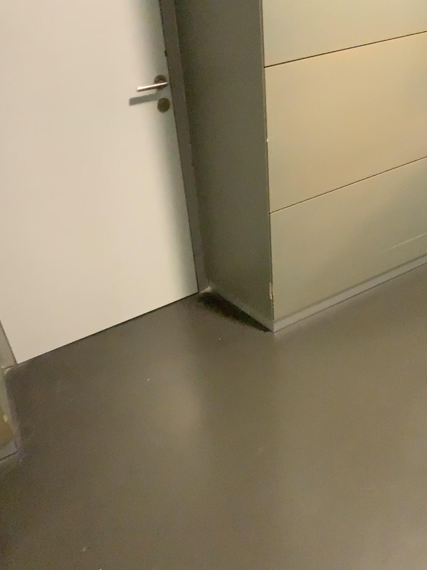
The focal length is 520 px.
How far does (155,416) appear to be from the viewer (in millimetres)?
1930

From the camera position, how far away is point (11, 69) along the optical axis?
1740 millimetres

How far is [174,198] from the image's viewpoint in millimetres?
2308

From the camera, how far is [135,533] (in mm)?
1538

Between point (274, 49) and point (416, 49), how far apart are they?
674mm

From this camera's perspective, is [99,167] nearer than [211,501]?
No

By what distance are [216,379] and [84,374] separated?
55 centimetres

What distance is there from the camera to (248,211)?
201 centimetres

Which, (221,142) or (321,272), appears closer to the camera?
(221,142)

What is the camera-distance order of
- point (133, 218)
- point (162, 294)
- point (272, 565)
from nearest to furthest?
point (272, 565) < point (133, 218) < point (162, 294)

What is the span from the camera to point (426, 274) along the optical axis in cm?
251

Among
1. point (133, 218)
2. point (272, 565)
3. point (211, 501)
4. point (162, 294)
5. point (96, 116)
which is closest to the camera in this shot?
point (272, 565)

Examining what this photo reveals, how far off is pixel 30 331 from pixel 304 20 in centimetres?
159

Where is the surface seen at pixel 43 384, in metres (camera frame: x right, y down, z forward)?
(-0.69, 0.41, 2.13)

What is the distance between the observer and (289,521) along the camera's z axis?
4.99 feet

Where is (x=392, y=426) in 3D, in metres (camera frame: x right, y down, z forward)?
(0.61, 0.48, 1.79)

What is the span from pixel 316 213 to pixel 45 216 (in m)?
1.07

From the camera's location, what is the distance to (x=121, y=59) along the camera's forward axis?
1910 mm

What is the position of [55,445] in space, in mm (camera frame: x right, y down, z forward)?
(-561, 569, 1852)

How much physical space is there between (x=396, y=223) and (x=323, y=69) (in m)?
0.86

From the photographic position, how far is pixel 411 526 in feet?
4.85

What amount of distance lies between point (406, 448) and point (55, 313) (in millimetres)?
1471

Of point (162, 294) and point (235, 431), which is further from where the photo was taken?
point (162, 294)
